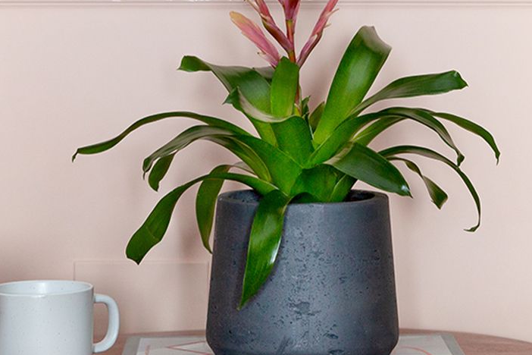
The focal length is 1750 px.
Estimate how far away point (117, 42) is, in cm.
182.9
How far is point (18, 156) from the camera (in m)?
1.83
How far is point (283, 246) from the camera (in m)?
1.41
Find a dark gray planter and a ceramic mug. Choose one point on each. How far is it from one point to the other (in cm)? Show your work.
Dark gray planter: pixel (306, 287), depth ≈ 140.7 cm
Ceramic mug: pixel (45, 338), depth ≈ 138.3 cm
Offset in the image plane ≈ 21.1 cm
Depth offset = 140.7 - 138.3 = 2.4 cm
Straight-line distance = sqrt(offset in the image plane^2 + depth offset^2) = sqrt(21.1^2 + 2.4^2) = 21.2 cm
